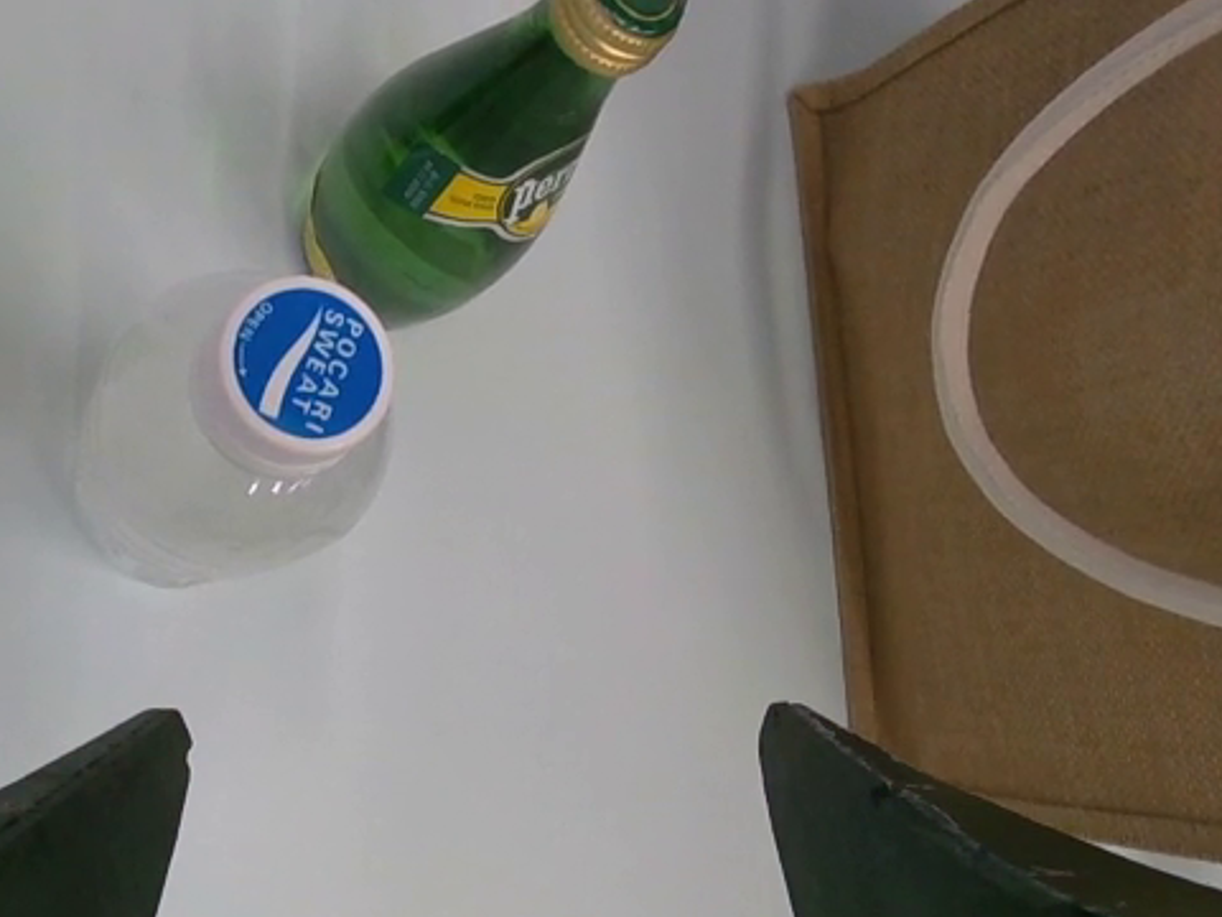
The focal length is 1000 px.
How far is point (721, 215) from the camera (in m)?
0.444
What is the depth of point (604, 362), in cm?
41.9
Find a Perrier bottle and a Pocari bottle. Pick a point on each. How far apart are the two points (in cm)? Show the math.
Perrier bottle: pixel (449, 171), depth ~ 26.8 cm
Pocari bottle: pixel (232, 439), depth ~ 16.5 cm
Gap across the image ~ 9.6 cm
Depth gap = 26.8 - 16.5 = 10.3 cm
Straight-line distance = sqrt(gap across the image**2 + depth gap**2) = sqrt(9.6**2 + 10.3**2) = 14.1 cm
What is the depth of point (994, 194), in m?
0.361
